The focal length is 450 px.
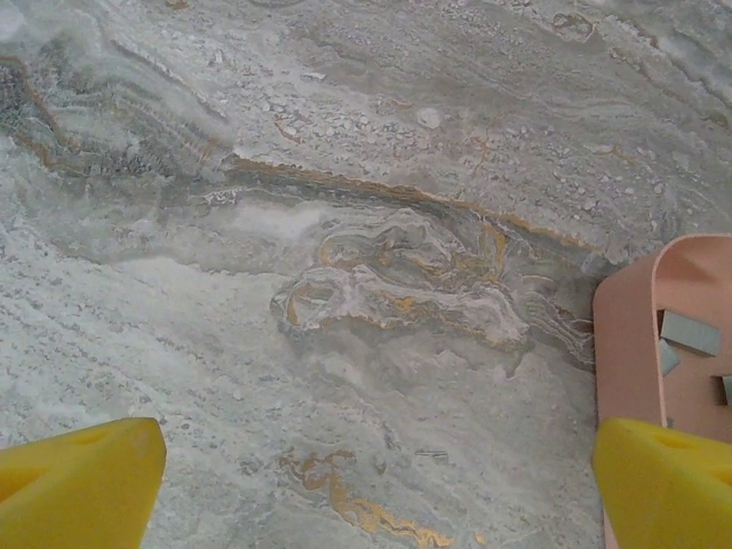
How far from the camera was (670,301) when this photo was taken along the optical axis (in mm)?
197

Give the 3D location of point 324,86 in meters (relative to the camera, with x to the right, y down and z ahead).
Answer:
(-0.021, -0.083, 0.196)

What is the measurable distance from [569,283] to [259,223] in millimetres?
134

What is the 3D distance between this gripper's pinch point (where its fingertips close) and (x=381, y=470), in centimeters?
8.6

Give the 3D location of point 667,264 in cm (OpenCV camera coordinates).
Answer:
(12.5, -0.4, 18.8)

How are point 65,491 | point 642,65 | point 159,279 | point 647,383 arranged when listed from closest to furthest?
point 65,491 < point 647,383 < point 159,279 < point 642,65

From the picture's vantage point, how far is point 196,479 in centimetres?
16.0

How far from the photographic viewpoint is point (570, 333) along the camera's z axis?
0.624 feet

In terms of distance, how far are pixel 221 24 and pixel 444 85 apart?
102mm

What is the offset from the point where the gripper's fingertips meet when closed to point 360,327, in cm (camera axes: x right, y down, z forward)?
(-0.6, -1.4, 8.5)

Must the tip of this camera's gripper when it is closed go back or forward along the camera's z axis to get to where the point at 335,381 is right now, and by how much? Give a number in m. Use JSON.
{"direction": "forward", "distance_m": 0.080}

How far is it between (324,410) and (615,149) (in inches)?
7.03

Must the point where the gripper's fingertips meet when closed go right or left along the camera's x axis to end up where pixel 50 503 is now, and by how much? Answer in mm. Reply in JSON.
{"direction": "left", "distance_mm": 47}

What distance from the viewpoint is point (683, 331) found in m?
0.189

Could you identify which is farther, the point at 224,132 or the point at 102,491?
the point at 224,132

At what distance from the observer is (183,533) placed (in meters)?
0.156

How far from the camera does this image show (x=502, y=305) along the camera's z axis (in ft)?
0.618

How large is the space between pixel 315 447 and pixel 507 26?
21.0cm

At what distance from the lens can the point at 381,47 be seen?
0.669 feet

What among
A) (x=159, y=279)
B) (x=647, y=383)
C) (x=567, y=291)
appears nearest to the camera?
(x=647, y=383)

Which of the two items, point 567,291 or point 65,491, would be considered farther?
point 567,291

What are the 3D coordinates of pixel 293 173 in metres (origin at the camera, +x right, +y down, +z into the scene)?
(-0.032, -0.042, 0.187)

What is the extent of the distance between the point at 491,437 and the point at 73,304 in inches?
6.58

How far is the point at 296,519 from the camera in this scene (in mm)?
162

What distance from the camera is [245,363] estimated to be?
170 millimetres

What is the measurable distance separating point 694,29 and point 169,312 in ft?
0.953

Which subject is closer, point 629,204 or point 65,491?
point 65,491
